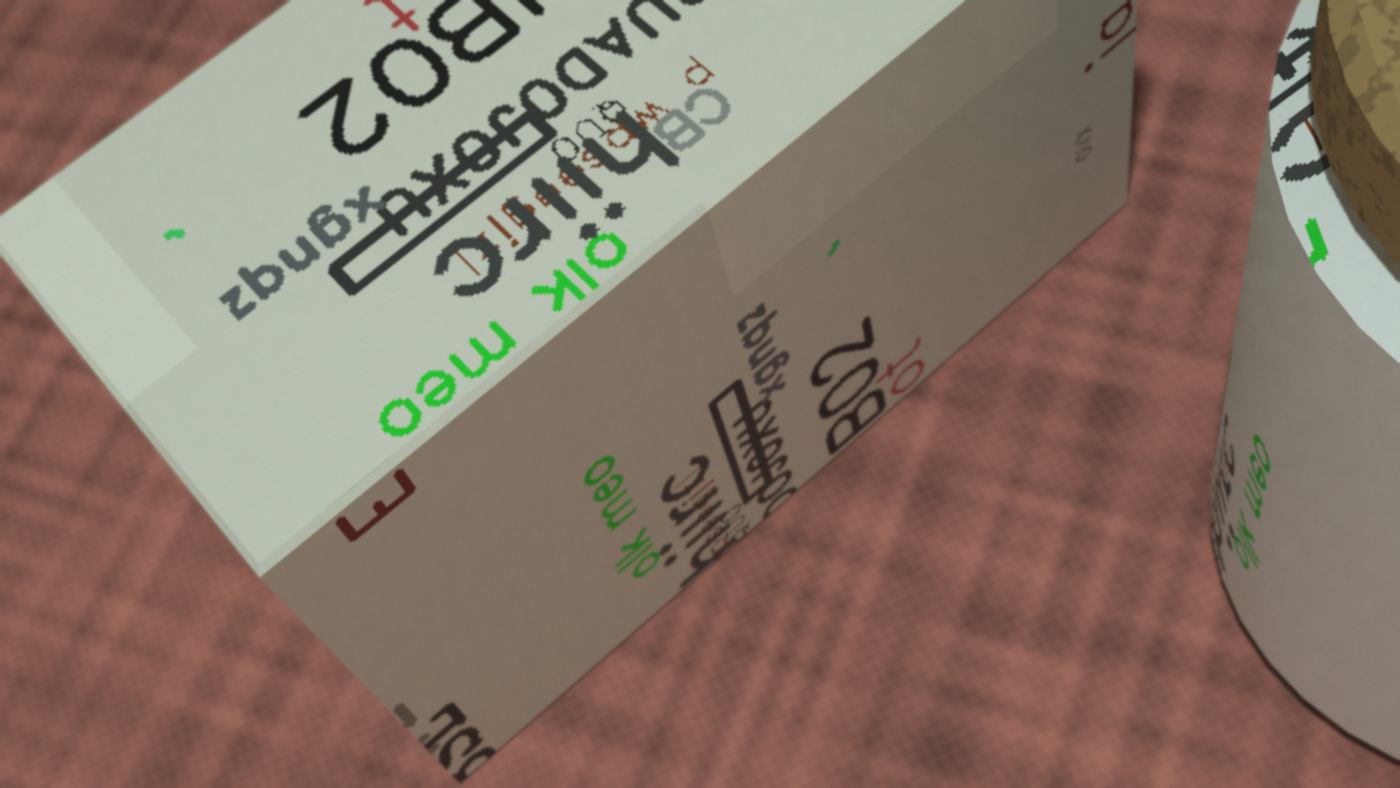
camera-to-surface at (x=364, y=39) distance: 21 cm
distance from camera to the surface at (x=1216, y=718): 23 cm
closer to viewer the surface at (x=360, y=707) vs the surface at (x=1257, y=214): the surface at (x=1257, y=214)
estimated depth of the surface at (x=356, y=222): 20 cm
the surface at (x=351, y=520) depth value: 19 cm
